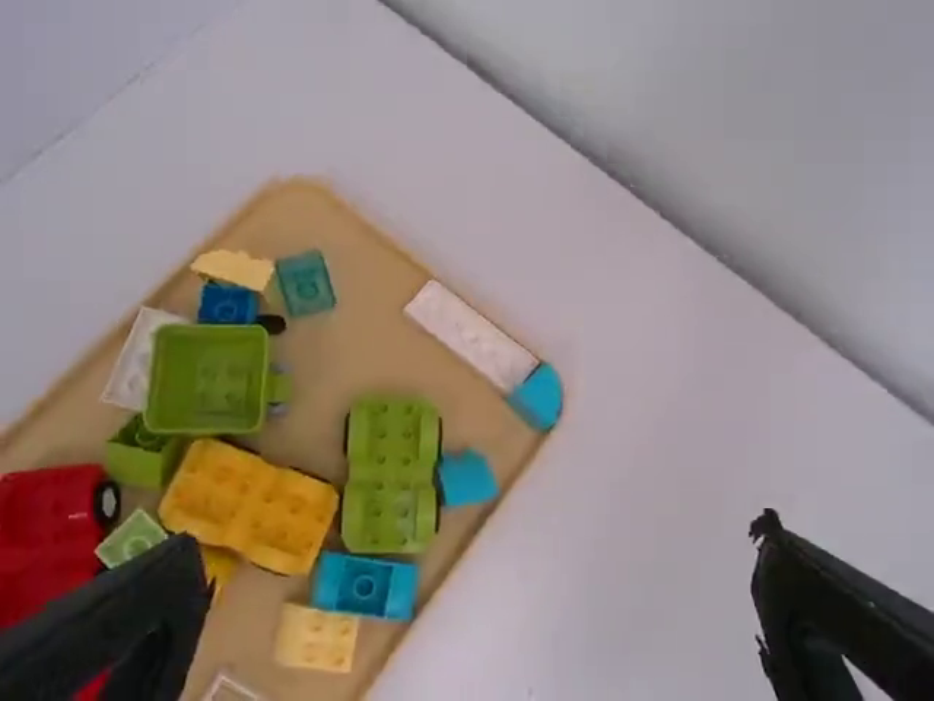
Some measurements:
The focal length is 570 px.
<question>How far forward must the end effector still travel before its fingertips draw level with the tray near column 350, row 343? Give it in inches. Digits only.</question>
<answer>11.3</answer>
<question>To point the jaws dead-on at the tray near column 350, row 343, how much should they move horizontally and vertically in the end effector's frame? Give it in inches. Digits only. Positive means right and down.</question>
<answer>(-3.5, 3.7)</answer>
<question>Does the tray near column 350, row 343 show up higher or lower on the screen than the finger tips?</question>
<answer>higher</answer>
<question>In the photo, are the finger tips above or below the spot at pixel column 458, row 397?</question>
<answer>below</answer>
